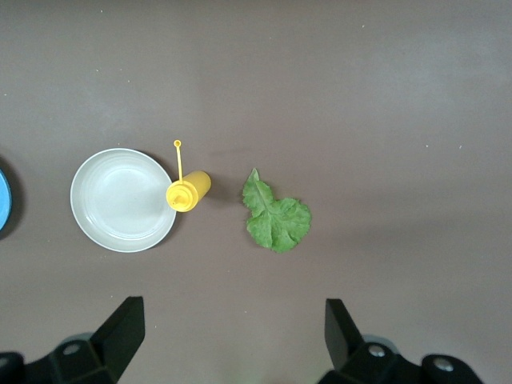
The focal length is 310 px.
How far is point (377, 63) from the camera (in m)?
0.551
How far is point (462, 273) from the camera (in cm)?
62.5
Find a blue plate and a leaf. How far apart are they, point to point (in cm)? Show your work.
Blue plate: pixel (6, 200), depth: about 57.6 cm
Leaf: pixel (278, 224), depth: about 59.9 cm
Gap in the image plane: about 51.4 cm
Depth gap = 59.9 - 57.6 = 2.3 cm
Straight-line distance = sqrt(gap in the image plane^2 + depth gap^2) = sqrt(51.4^2 + 2.3^2) = 51.5 cm
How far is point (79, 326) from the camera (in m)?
0.644
